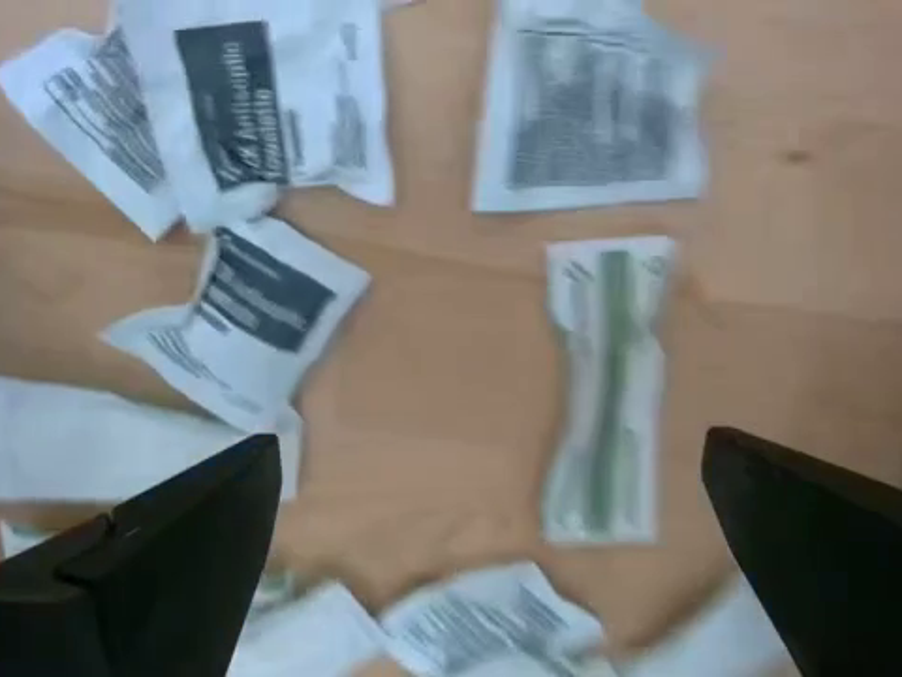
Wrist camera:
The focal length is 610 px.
Operator: Is the gap between the fingertips and the small white packet @ (491,614) smaller than 4.7 centimetres? Yes or no?
Robot: No
